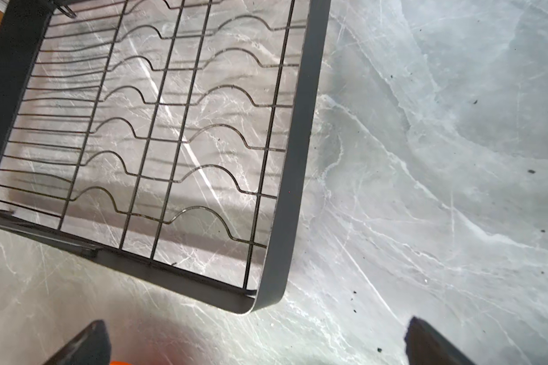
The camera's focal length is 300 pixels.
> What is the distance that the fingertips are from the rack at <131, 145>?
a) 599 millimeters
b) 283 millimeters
b)
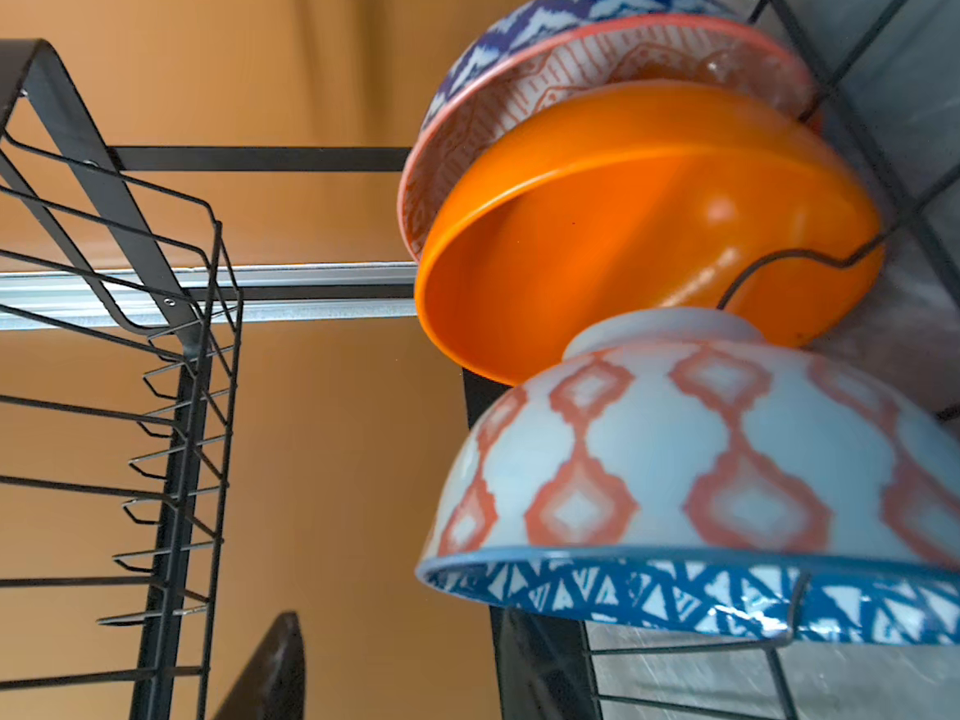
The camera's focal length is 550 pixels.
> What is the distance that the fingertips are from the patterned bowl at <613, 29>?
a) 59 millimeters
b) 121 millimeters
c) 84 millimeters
b)
